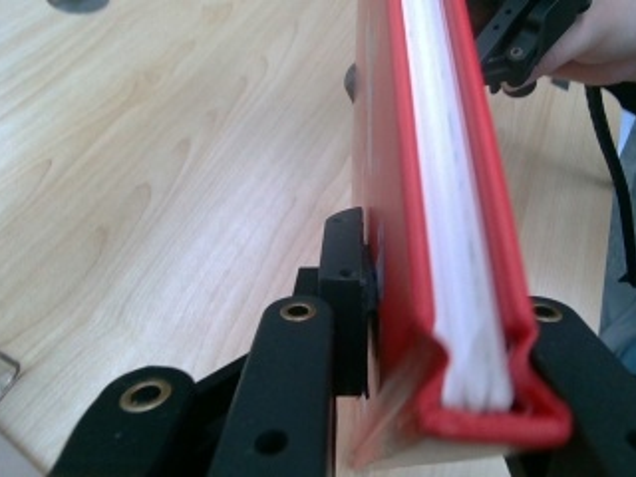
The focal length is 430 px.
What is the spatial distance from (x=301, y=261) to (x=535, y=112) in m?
0.305

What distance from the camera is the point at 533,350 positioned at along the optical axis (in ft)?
0.212

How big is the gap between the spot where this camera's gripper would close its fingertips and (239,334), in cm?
18.6

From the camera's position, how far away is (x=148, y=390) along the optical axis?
65 millimetres

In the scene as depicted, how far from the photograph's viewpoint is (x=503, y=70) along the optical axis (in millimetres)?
200

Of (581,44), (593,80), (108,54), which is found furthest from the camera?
(108,54)

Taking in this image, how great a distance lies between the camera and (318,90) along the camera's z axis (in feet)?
1.278

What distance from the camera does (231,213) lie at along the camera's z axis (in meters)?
0.314

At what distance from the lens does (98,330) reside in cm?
26.1

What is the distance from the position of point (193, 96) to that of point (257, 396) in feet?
1.126

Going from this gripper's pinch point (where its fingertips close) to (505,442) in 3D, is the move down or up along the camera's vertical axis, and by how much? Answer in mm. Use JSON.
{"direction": "down", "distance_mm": 24}

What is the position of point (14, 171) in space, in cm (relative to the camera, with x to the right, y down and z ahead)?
(-20.0, -4.4, 30.0)

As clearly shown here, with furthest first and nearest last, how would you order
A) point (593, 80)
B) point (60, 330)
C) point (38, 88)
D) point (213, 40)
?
1. point (213, 40)
2. point (38, 88)
3. point (593, 80)
4. point (60, 330)

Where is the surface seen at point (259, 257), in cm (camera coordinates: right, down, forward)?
(-4.0, 1.3, 30.1)

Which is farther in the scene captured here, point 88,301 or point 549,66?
point 88,301

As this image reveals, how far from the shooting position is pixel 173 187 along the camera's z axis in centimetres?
31.6

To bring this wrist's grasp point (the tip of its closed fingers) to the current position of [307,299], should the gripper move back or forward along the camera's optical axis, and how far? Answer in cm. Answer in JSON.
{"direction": "back", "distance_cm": 2.9}

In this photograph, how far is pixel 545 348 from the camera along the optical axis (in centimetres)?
6.5

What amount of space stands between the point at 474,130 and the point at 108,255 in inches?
10.52

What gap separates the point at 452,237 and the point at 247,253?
248mm

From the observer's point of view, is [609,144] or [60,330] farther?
[609,144]

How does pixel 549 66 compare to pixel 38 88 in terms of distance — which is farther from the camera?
pixel 38 88

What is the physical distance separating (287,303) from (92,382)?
21.6cm

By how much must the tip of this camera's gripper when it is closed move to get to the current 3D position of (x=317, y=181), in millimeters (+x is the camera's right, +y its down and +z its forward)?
(-18, -46, 230)

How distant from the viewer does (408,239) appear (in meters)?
0.065

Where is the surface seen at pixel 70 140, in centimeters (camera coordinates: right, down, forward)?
(-17.5, -7.0, 31.9)

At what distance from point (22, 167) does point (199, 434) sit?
30.7 cm
